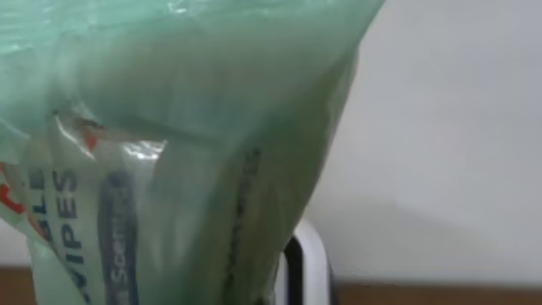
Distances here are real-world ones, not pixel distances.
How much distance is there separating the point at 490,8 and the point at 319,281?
0.108 metres

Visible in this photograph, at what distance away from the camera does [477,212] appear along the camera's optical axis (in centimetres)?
24.1

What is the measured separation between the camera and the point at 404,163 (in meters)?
0.229

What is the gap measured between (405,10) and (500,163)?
0.077 metres

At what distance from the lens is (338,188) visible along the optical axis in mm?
246

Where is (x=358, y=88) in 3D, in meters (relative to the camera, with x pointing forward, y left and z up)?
(0.206, -0.032, 0.024)

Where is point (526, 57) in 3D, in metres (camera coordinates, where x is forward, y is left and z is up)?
(0.188, -0.083, 0.032)

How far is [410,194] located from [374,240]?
36 millimetres

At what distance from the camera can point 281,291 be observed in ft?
0.661

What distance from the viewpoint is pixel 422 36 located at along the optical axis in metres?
0.188

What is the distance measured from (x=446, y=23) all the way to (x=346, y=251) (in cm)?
13.1

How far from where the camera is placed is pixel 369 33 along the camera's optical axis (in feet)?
0.623

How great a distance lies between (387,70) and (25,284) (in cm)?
27.4

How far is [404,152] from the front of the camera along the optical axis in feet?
0.738

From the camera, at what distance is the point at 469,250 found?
0.259 meters

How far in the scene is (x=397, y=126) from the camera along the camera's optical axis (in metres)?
0.216

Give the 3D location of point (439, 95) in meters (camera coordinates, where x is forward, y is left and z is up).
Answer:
(0.204, -0.060, 0.021)
